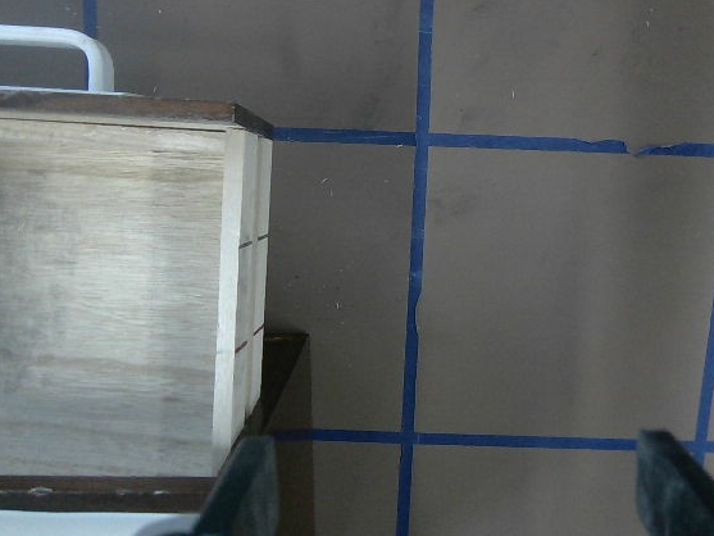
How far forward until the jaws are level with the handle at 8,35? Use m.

0.144 m

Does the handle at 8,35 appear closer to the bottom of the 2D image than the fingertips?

no

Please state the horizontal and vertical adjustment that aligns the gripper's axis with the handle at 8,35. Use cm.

21.0 cm to the left / 14.0 cm up

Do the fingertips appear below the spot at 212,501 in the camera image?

no

